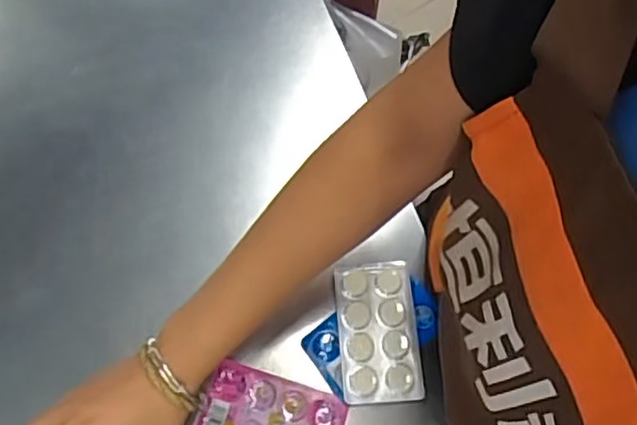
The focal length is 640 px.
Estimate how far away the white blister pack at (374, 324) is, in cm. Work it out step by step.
Opposite edges: (369, 264), (384, 403)
True span ≈ 11.6 cm
Span in pixels = √((384 − 369)² + (403 − 264)²) = 140 px
Depth = focal length × true span / span in pixels = 640 × 11.6 / 140 = 53.0 cm
